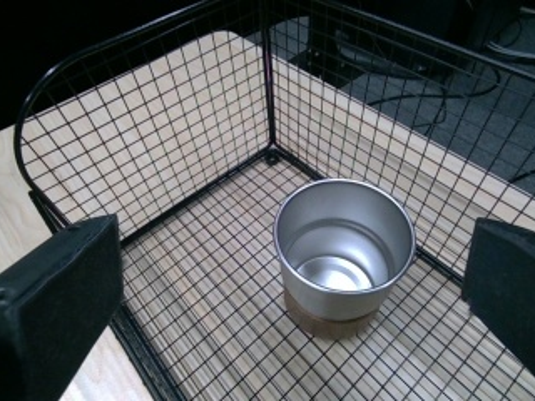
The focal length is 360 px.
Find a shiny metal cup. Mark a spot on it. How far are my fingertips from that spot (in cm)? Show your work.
Where the fingertips would meet: at (283, 221), depth ≈ 11.2 cm
Shiny metal cup: at (343, 229), depth ≈ 26.0 cm
Forward = object depth - fingertip depth = 26.0 - 11.2 = 14.8 cm
Right of the fingertips ≈ 5.4 cm
Down from the fingertips ≈ 1.5 cm
Total distance = √(forward² + right² + down²) = √(14.8² + 5.4² + 1.5²) = 15.8 cm
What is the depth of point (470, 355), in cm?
23.8
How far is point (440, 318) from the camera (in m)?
0.254
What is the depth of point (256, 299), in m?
0.277
